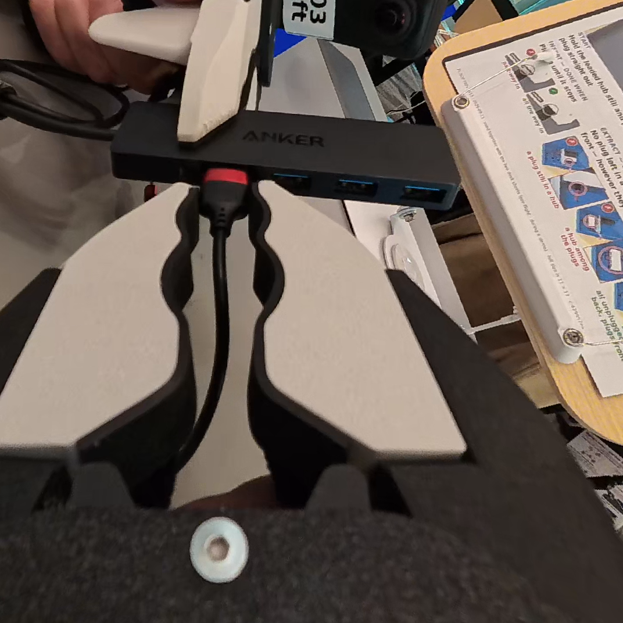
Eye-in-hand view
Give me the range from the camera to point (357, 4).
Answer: 219 mm
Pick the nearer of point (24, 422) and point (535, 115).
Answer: Point (24, 422)
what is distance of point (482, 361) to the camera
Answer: 84 mm
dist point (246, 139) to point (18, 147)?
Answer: 118 mm
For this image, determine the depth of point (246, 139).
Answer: 141 mm
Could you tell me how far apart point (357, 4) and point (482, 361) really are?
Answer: 210 mm
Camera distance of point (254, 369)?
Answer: 77 mm
